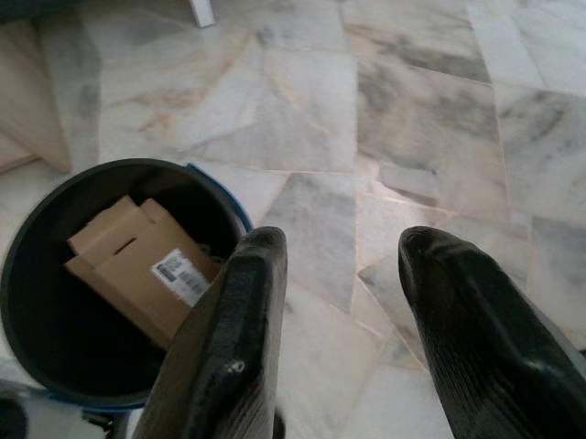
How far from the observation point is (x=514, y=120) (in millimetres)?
856

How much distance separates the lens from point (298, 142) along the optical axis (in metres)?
0.83

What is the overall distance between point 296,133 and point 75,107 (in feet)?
1.70

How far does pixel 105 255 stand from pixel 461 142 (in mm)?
753

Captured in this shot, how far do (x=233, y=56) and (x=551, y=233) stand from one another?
82.4cm

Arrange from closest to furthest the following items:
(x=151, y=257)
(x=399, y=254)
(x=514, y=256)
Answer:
(x=399, y=254) < (x=151, y=257) < (x=514, y=256)

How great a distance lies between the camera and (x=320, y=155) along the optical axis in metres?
0.82

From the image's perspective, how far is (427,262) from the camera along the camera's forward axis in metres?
0.08

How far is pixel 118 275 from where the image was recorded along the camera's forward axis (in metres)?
0.55

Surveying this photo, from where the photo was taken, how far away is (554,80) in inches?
34.72

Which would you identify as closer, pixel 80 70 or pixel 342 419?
pixel 342 419

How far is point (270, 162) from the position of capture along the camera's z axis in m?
0.82

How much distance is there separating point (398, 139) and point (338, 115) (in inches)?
5.81

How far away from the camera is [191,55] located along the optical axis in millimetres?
904

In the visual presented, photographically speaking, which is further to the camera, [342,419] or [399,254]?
[342,419]

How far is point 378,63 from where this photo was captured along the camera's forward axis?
89.6 centimetres

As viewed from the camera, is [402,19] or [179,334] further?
[402,19]

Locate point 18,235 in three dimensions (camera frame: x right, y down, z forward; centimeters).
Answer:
(-33.0, 3.0, 44.5)

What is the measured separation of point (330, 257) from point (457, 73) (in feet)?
1.79

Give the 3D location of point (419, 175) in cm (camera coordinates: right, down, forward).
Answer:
(27.9, -8.0, 81.1)

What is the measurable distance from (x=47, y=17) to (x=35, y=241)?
0.75 meters

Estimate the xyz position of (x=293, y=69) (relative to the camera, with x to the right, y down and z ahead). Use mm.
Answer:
(2, -340, 891)

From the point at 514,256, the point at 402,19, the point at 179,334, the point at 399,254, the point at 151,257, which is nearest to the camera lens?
the point at 179,334
